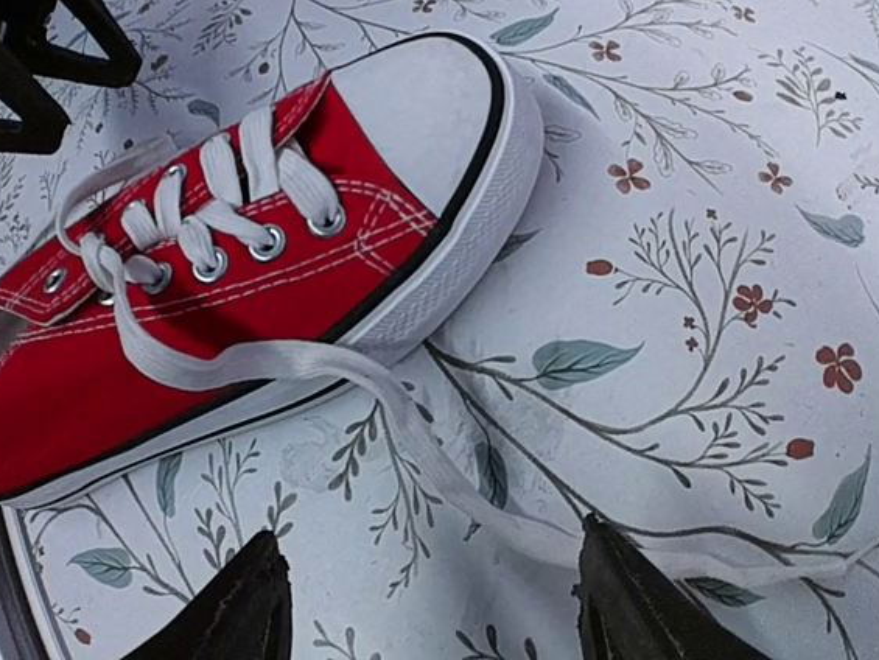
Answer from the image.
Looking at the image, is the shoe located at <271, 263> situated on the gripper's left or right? The shoe located at <271, 263>? left.
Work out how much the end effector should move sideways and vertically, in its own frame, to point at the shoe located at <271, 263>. Shift 40 mm left and 37 mm up.
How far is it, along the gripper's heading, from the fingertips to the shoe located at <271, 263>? Something like 56 mm.
